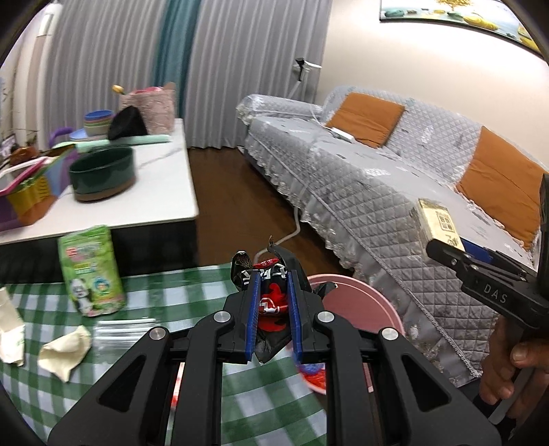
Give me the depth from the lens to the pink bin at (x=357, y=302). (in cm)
40.5 cm.
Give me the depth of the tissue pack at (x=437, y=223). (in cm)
17.0 cm.
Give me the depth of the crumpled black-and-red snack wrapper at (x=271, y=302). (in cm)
11.2 cm.
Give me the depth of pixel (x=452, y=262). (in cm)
12.8 cm.
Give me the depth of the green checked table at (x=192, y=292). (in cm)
28.3 cm.
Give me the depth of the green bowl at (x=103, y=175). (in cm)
25.0 cm.
